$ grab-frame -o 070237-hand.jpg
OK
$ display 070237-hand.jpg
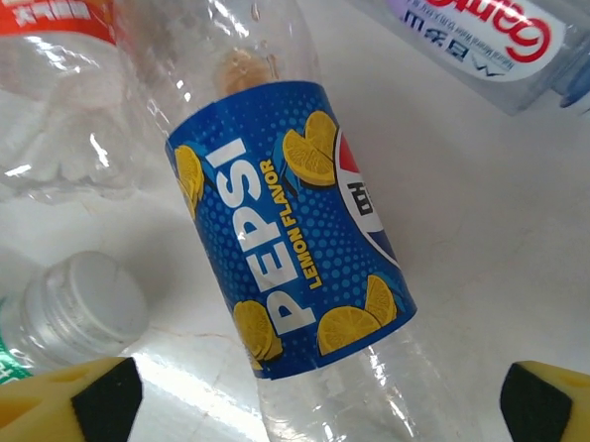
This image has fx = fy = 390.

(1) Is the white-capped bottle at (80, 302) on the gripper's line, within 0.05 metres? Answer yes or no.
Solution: No
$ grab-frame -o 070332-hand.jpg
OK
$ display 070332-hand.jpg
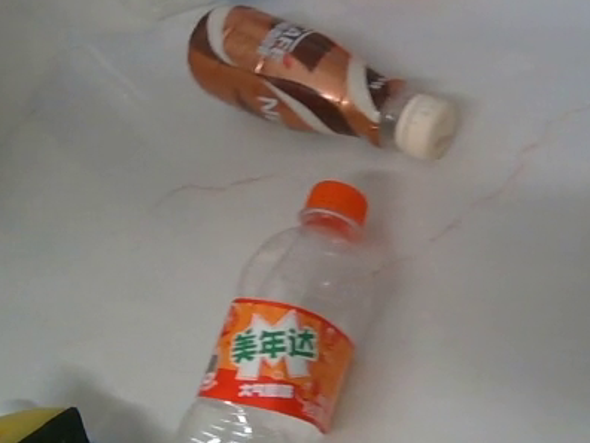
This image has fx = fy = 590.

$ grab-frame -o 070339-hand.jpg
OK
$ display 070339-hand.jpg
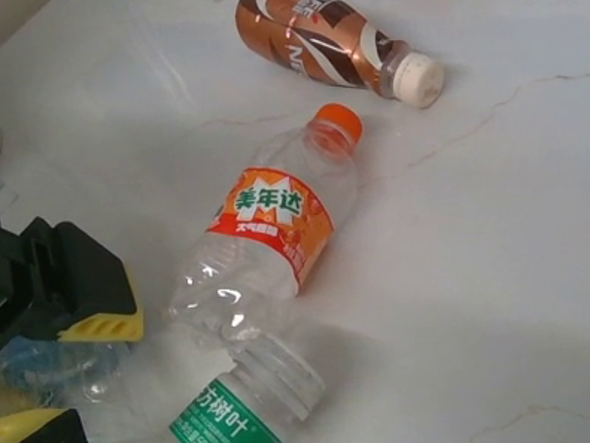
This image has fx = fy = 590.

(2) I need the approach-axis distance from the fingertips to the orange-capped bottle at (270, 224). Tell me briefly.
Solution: 0.184 metres.
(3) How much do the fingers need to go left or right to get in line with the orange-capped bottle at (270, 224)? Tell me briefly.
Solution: For the orange-capped bottle at (270, 224): 0.048 metres to the left.
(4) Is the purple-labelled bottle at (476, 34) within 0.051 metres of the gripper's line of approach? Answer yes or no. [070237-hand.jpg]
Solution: No
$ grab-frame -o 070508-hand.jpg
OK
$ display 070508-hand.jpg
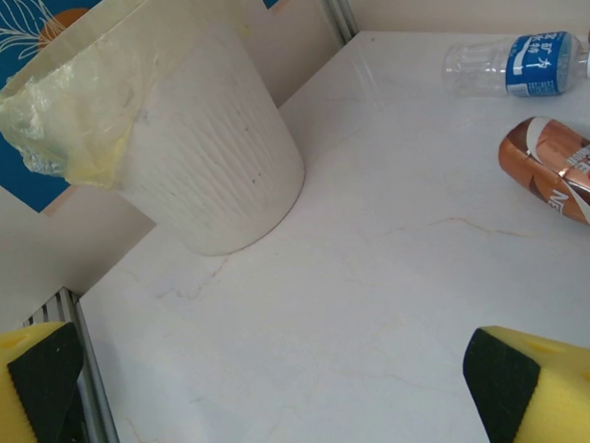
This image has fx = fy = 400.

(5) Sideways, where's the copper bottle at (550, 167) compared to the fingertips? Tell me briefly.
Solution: Probably 0.227 metres to the right.
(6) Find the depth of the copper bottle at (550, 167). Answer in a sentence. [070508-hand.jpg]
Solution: The copper bottle at (550, 167) sits about 0.318 metres away.
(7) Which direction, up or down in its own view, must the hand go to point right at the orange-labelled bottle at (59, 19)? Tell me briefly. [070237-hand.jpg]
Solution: Up, as the camera sees it.
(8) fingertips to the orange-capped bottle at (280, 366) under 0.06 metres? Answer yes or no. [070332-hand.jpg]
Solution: No
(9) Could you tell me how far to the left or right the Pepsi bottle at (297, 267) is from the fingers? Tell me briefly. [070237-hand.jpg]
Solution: 0.006 metres to the left or so.
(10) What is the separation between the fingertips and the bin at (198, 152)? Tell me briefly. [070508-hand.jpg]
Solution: Something like 0.337 metres.
